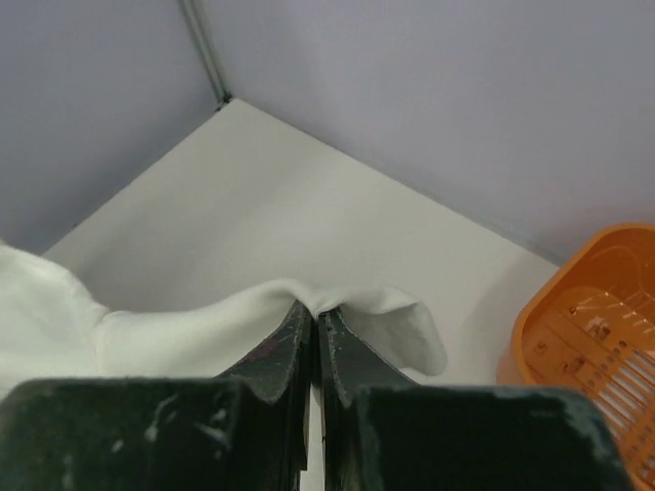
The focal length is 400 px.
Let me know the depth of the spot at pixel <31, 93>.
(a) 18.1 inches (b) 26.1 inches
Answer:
b
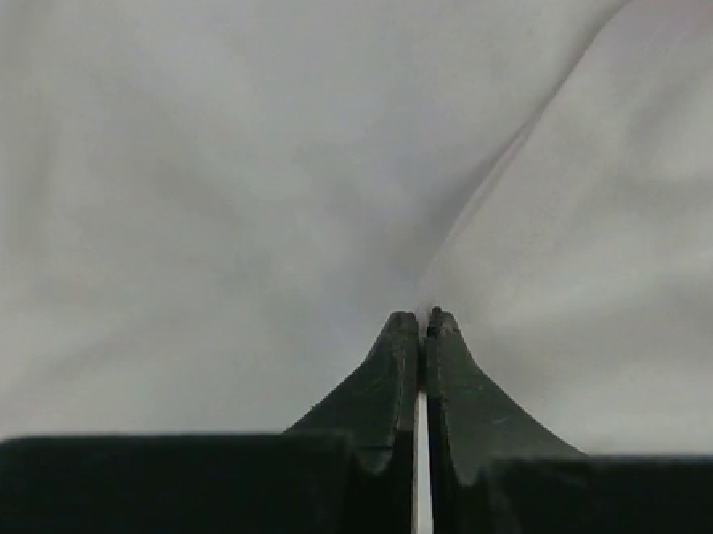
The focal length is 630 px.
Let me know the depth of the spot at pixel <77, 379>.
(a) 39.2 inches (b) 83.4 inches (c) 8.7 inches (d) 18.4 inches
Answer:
c
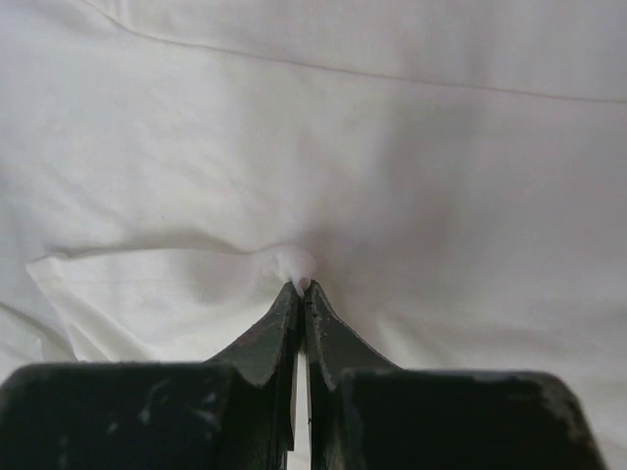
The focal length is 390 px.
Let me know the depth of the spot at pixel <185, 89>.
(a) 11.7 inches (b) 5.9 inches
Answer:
b
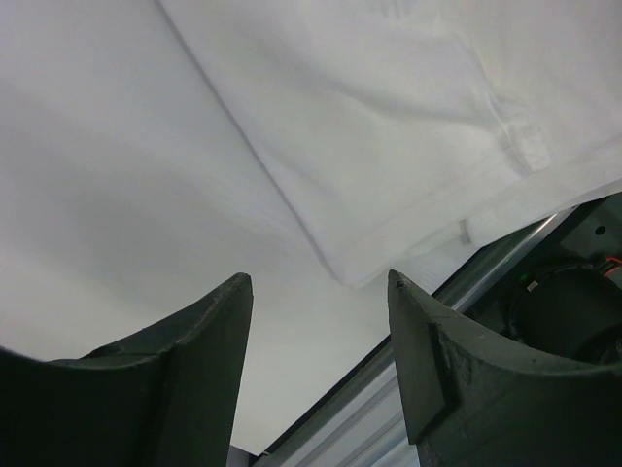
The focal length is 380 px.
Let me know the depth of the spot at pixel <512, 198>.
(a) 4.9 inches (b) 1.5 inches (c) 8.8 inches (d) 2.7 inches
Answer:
c
